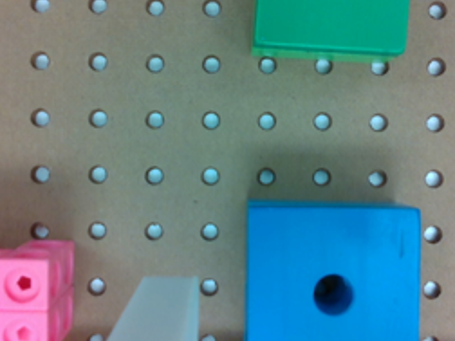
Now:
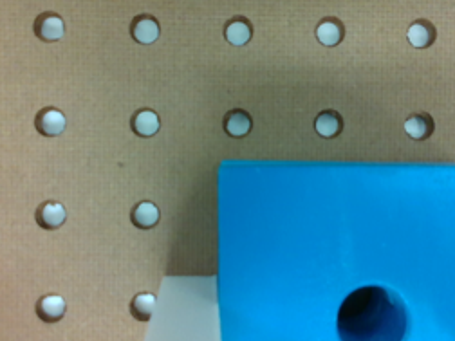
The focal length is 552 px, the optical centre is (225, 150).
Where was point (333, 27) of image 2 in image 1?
[324, 118]
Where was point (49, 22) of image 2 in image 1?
[154, 116]
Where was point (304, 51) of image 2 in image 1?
[306, 133]
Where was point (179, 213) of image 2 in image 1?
[230, 231]
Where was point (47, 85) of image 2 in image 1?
[153, 154]
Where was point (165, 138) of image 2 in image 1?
[222, 185]
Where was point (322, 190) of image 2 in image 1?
[314, 222]
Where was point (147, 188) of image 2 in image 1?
[210, 216]
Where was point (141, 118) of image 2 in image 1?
[207, 173]
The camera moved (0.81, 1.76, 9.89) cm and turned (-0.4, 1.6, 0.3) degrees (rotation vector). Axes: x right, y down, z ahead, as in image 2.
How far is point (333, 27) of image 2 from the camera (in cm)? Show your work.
Match in image 1: (324, 118)
Lens distortion: small
With the camera's turn undone = (324, 118) rotated by (0.4, -1.6, -0.3) degrees = (308, 114)
Disparity in y = 114 - 27 = 87 px
Pixels from centre = 114 - 150 = -36 px
Depth = (focal length * move down - pixels from centre * move ahead) / disparity = (552 * 1.76 - (-36) * 9.89) / 87 = (971.52 - (-356.04)) / 87 = 1327.56 / 87 = 15.3 cm
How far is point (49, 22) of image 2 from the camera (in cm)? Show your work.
Match in image 1: (154, 116)
Lens distortion: small
With the camera's turn undone = (154, 116) rotated by (0.4, -1.6, -0.3) degrees = (138, 112)
Disparity in y = 112 - 22 = 90 px
Pixels from centre = 112 - 150 = -38 px
Depth = (focal length * move down - pixels from centre * move ahead) / disparity = (552 * 1.76 - (-38) * 9.89) / 90 = (971.52 - (-375.82)) / 90 = 1347.34 / 90 = 15.0 cm
